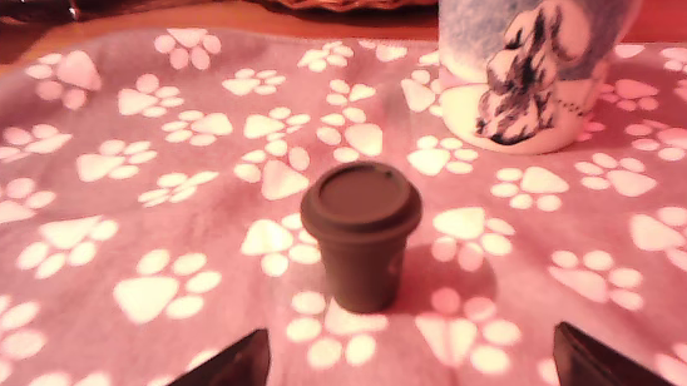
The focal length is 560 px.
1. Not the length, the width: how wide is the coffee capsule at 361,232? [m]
About 0.031 m
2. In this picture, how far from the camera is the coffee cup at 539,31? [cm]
About 21.9 cm
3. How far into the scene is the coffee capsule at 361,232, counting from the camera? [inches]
About 6.2 in
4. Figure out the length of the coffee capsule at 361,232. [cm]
About 4.6 cm
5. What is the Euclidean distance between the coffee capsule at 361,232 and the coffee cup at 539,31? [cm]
About 11.8 cm
